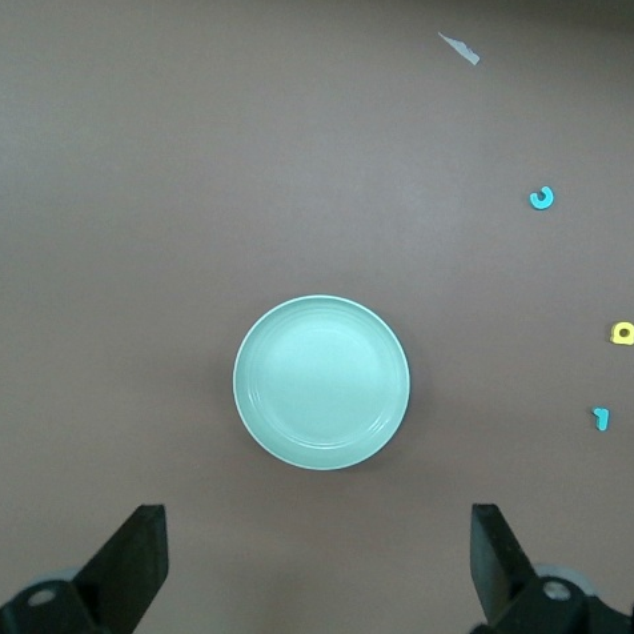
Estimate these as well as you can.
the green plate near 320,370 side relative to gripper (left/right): Left.
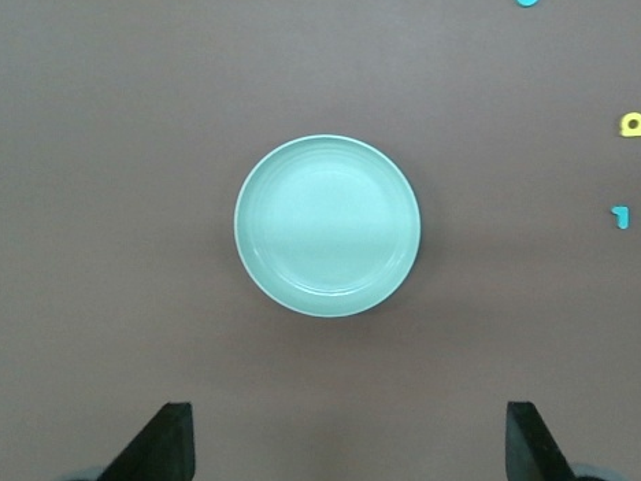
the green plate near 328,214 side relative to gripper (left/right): Left.
